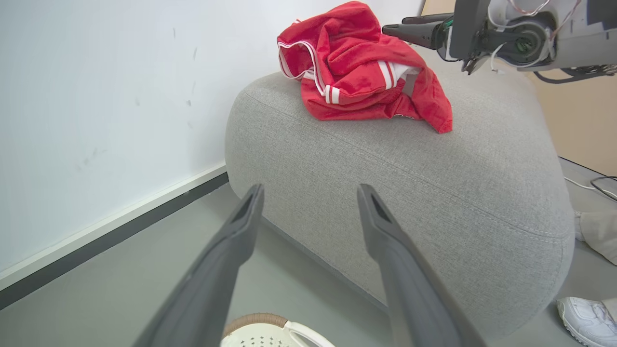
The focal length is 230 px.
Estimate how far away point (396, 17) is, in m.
0.91
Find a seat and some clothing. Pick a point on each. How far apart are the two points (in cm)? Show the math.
Seat: pixel (410, 193), depth ≈ 28.4 cm
Clothing: pixel (356, 73), depth ≈ 29.1 cm
Gap in the image plane ≈ 16.4 cm
Depth gap = 29.1 - 28.4 = 0.7 cm
Distance = √(gap in the image plane² + depth gap²) = √(16.4² + 0.7²) = 16.4 cm
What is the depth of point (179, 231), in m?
0.52
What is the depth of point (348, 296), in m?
0.47
